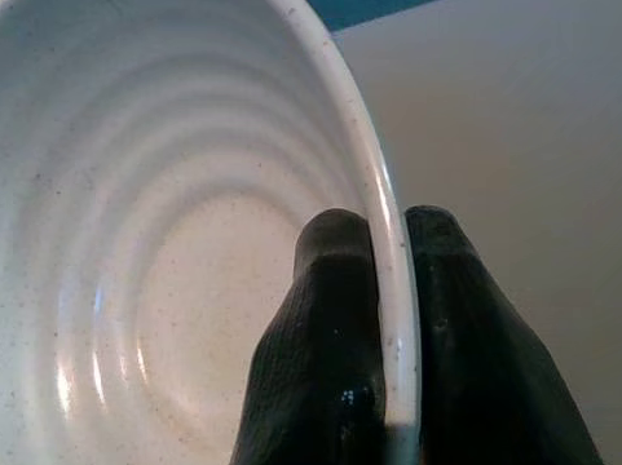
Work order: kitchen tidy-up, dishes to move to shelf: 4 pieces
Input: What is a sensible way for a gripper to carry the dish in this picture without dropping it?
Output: Keep a firm but gentle pinch on the rim and move it slowly so it doesn't slip or tilt.
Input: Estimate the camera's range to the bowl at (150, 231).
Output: 15.3 centimetres
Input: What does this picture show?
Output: Two dark gripper fingers are pinching the rim of a speckled white bowl with ringed ridges inside.
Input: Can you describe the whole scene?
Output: A glossy off-white bowl with small dark speckles and concentric ridges fills the left side of the view. Two black gripper fingers reach up from the bottom, one on each side of its rim. Behind it is a plain, pale greyish surface, with a patch of teal at the top.
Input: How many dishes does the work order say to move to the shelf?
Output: 4 pieces
